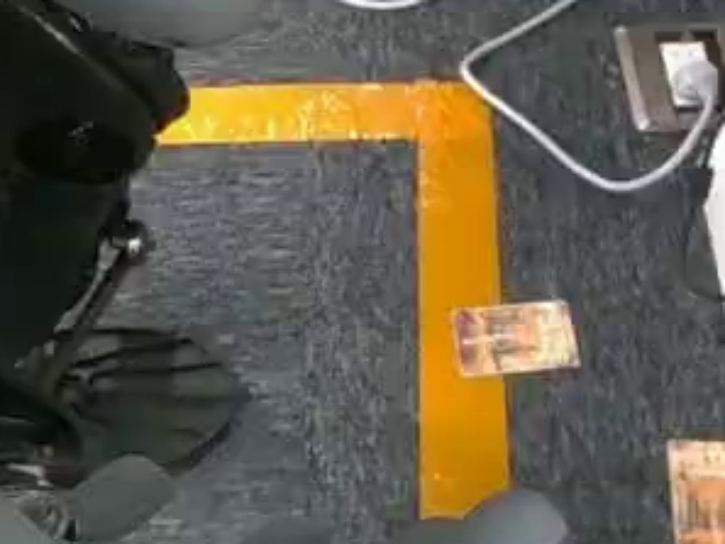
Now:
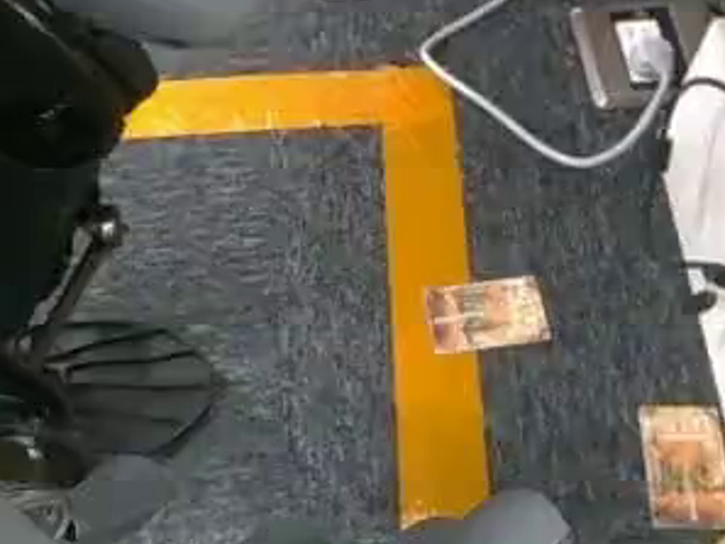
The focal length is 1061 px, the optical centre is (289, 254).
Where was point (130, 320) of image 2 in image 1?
[156, 329]
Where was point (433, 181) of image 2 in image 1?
[467, 199]
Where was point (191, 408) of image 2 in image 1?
[213, 420]
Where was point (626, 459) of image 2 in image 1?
[652, 493]
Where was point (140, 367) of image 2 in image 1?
[163, 376]
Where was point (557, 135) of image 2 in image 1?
[596, 157]
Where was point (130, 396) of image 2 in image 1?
[152, 405]
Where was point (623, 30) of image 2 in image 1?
[668, 52]
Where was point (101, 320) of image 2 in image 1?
[126, 328]
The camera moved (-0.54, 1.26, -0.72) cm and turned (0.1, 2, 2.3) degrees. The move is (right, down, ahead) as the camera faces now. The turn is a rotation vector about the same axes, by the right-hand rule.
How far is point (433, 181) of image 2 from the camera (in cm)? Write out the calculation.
Same point in image 1: (467, 199)
Lens distortion: small
With the camera's turn undone = (467, 199) rotated by (-0.1, -2, -2.3) degrees = (427, 195)
Disparity in y = 195 - 181 = 14 px
Pixels from centre = 195 - 254 = -59 px
Depth = (focal length × move down - pixels from centre × move ahead) / disparity = (1061 × 1.26 - (-59) × (-0.72)) / 14 = (1336.86 - 42.48) / 14 = 1294.38 / 14 = 92.5 cm
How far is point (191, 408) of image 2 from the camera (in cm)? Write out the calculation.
Same point in image 1: (213, 420)
Lens distortion: small
With the camera's turn undone = (213, 420) rotated by (-0.1, -2, -2.3) degrees = (182, 426)
Disparity in y = 426 - 408 = 18 px
Pixels from centre = 426 - 254 = 172 px
Depth = (focal length × move down - pixels from centre × move ahead) / disparity = (1061 × 1.26 - 172 × (-0.72)) / 18 = (1336.86 - (-123.84)) / 18 = 1460.7 / 18 = 81.2 cm
